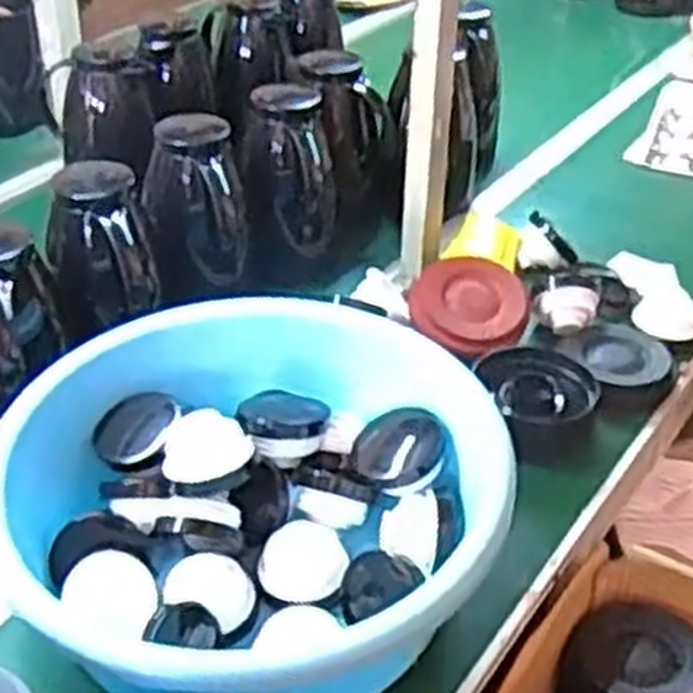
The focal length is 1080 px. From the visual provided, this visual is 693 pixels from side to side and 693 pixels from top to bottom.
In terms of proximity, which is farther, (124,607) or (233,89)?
(233,89)

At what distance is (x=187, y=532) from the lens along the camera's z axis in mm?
812

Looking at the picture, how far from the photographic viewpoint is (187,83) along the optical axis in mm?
1296

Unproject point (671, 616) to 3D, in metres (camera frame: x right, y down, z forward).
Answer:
(0.273, 0.227, 0.918)

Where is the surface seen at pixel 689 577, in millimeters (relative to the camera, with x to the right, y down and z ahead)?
(290, 195, 925)

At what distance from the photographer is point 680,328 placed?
1.111 meters

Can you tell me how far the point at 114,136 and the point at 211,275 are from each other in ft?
0.811

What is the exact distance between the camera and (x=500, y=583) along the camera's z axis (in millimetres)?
841

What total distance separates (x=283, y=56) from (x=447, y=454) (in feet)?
2.385

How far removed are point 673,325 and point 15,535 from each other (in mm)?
684

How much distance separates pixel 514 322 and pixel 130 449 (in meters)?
0.408

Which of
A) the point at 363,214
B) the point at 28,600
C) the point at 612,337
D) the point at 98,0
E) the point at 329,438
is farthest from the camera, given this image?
the point at 98,0

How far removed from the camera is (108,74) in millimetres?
1179

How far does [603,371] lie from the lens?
3.463 feet

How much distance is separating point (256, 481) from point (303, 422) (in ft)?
0.221

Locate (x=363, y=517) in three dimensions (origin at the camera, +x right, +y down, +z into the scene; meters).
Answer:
(0.013, 0.135, 0.857)

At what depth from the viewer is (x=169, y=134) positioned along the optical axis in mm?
1036

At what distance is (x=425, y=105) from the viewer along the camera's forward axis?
1.076 metres

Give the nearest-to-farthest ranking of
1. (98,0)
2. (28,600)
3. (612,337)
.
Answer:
(28,600) < (612,337) < (98,0)

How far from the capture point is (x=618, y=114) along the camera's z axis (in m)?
1.537

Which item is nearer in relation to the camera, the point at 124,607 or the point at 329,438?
the point at 124,607

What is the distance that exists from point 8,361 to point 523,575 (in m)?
0.439

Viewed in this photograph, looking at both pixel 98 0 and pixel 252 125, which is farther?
pixel 98 0
